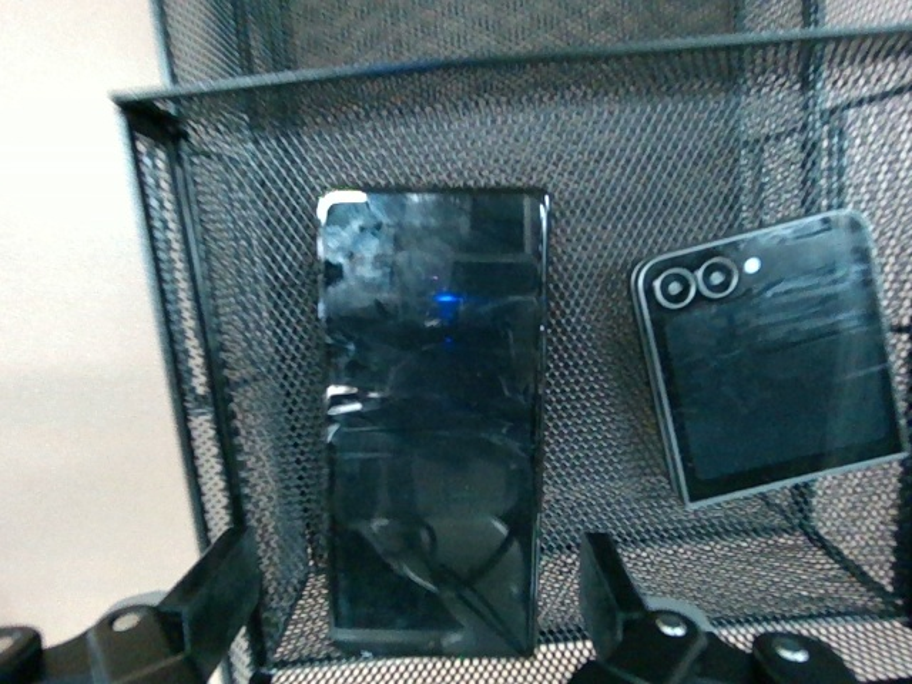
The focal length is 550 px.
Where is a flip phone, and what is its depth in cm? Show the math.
Location: (770, 374)
Endpoints: (742, 234), (801, 480)
Size in pixels = √((801 − 742)² + (480 − 234)²) = 253 px
True size ≈ 8.1 cm
Distance = focal length × true size ÷ size in pixels = 550 × 8.1 ÷ 253 = 17.6 cm
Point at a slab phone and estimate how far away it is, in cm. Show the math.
Location: (432, 426)
Endpoints: (431, 191), (431, 654)
Size in pixels = 654 − 191 = 463 px
True size ≈ 15.3 cm
Distance = focal length × true size ÷ size in pixels = 550 × 15.3 ÷ 463 = 18.2 cm
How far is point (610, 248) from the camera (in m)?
0.243
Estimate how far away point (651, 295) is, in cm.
17.2
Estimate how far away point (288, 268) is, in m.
0.219
